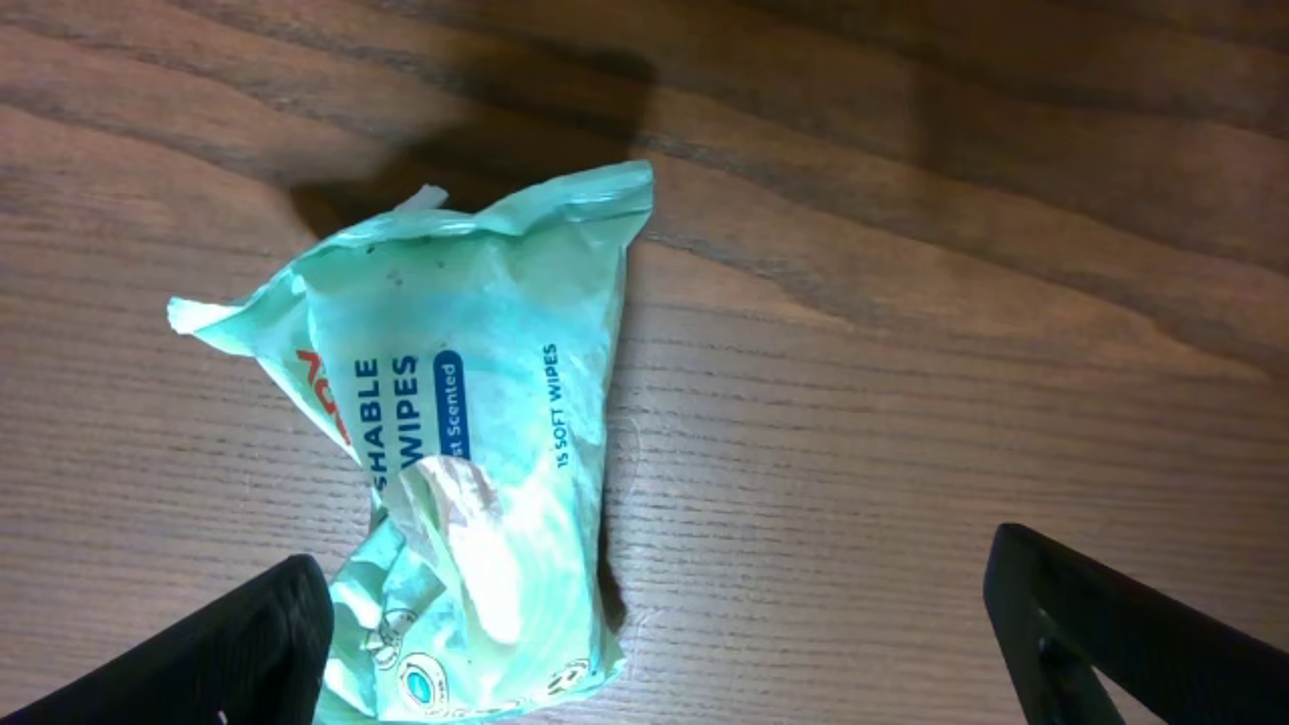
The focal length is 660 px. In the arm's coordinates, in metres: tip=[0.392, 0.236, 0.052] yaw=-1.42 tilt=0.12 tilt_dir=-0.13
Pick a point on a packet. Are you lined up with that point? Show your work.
Packet: at (427, 331)
Spot straight below the gripper: (630, 432)
Gap right in the picture: about -0.033 m
Gap up in the picture: about 0.034 m
Picture right, in the arm's axes = (cos(yaw), sin(yaw)) = (cos(-1.42), sin(-1.42)) = (0.150, -0.989)
Picture up, in the arm's axes = (-sin(yaw), cos(yaw)) = (0.989, 0.150)
Move = gap right * picture right + gap up * picture up = -0.033 * (0.150, -0.989) + 0.034 * (0.989, 0.150) = (0.029, 0.038) m
Goal = tip + move = (0.392, 0.236) + (0.029, 0.038) = (0.421, 0.274) m
Length of the move = sqrt(0.029^2 + 0.038^2) = 0.048 m
Lined up (within 0.02 m)? 0.048 >= 0.02, so no
